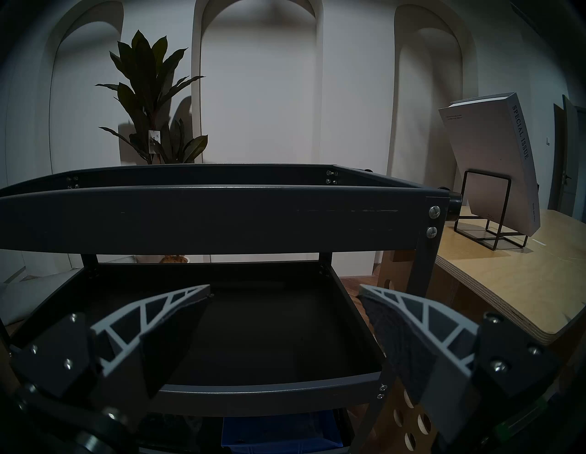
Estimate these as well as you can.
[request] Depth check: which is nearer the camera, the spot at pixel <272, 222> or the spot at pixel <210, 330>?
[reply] spot at pixel <272, 222>
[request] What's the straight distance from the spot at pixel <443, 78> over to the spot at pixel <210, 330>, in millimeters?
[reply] 2292
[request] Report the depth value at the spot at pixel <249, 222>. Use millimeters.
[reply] 184
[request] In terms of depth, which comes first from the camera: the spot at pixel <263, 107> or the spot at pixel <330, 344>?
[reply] spot at pixel <330, 344>
